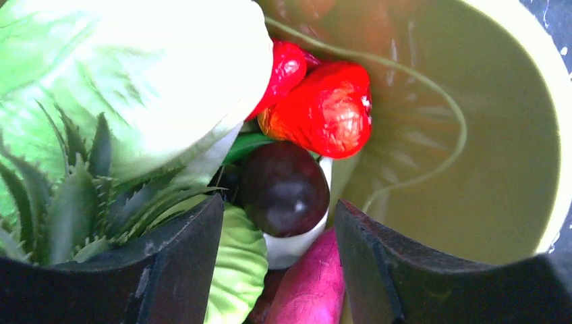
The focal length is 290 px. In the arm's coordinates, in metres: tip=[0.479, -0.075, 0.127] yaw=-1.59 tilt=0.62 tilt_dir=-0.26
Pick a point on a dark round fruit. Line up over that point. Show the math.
Dark round fruit: at (284, 190)
Where the gripper would land: (270, 183)
Gap right in the image ≈ 0.009 m
Gap up in the image ≈ -0.005 m
Image right, in the arm's axes = (cos(yaw), sin(yaw)) = (cos(-1.59), sin(-1.59)) = (-0.019, -1.000)
Image up, in the arm's axes = (-sin(yaw), cos(yaw)) = (1.000, -0.019)
Move = gap right × image right + gap up × image up = 0.009 × (-0.019, -1.000) + (-0.005) × (1.000, -0.019) = (-0.005, -0.009) m
New position = tip + move = (0.479, -0.075) + (-0.005, -0.009) = (0.474, -0.084) m
Distance to move = √((-0.005)² + (-0.009)²) = 0.010 m
Lined up before moving (within 0.02 m)? 0.010 < 0.02, so yes
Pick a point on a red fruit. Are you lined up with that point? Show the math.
Red fruit: at (320, 117)
Where the gripper would land: (270, 183)
Gap right in the image ≈ 0.029 m
Gap up in the image ≈ 0.039 m
Image right, in the arm's axes = (cos(yaw), sin(yaw)) = (cos(-1.59), sin(-1.59)) = (-0.019, -1.000)
Image up, in the arm's axes = (-sin(yaw), cos(yaw)) = (1.000, -0.019)
Move = gap right × image right + gap up × image up = 0.029 × (-0.019, -1.000) + 0.039 × (1.000, -0.019) = (0.038, -0.030) m
New position = tip + move = (0.479, -0.075) + (0.038, -0.030) = (0.517, -0.105) m
Distance to move = √(0.038² + (-0.030)²) = 0.048 m
Lined up (within 0.02 m)? 0.048 ≥ 0.02, so no
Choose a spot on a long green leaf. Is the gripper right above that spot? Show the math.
Long green leaf: at (72, 212)
Where the gripper would land: (270, 183)
Gap right in the image ≈ -0.077 m
Gap up in the image ≈ 0.015 m (measured parallel to the ground, though from here the point appears below the landing spot)
Image right, in the arm's axes = (cos(yaw), sin(yaw)) = (cos(-1.59), sin(-1.59)) = (-0.019, -1.000)
Image up, in the arm's axes = (-sin(yaw), cos(yaw)) = (1.000, -0.019)
Move = gap right × image right + gap up × image up = -0.077 × (-0.019, -1.000) + 0.015 × (1.000, -0.019) = (0.016, 0.077) m
New position = tip + move = (0.479, -0.075) + (0.016, 0.077) = (0.495, 0.002) m
Distance to move = √(0.016² + 0.077²) = 0.079 m
Lined up (within 0.02 m)? 0.079 ≥ 0.02, so no
